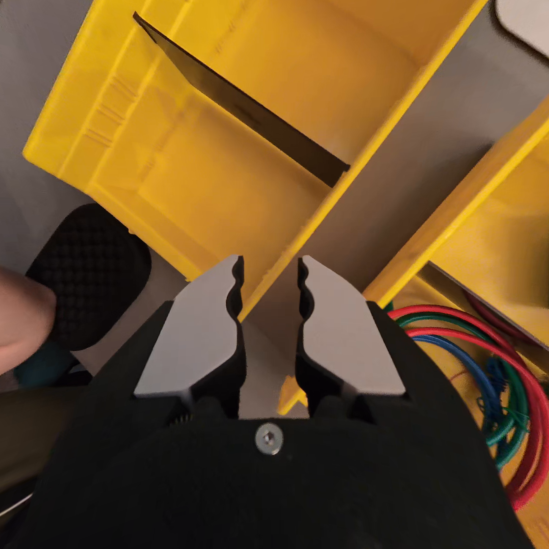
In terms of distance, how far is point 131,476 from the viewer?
0.045 meters

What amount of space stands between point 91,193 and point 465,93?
1.170ft

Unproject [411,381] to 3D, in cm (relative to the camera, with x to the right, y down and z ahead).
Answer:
(3.8, 2.9, 6.6)

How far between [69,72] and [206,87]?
0.332ft

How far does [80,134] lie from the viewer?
199 mm

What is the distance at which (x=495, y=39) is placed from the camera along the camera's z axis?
20.1 centimetres

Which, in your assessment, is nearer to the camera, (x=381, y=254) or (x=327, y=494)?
(x=327, y=494)

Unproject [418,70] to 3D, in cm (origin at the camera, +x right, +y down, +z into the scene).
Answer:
(13.0, -18.3, 21.4)

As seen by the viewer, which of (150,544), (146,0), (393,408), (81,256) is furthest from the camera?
(81,256)

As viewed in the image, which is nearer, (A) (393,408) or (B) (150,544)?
(B) (150,544)

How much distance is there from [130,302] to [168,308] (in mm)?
239

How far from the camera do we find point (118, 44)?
0.593 ft

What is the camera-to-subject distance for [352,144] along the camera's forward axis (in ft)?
0.757

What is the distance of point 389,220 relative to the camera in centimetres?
23.0

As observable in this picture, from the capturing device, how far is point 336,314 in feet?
0.290

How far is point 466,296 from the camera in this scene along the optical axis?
0.164 m

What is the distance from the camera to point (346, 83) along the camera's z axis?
0.226 m

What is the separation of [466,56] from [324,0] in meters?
0.138

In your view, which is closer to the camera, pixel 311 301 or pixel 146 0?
pixel 311 301

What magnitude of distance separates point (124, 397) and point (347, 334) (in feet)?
0.219

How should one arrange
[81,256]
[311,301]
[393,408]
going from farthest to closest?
[81,256] → [311,301] → [393,408]

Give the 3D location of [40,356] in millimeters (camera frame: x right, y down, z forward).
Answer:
(-422, 148, 433)

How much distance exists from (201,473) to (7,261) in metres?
0.454
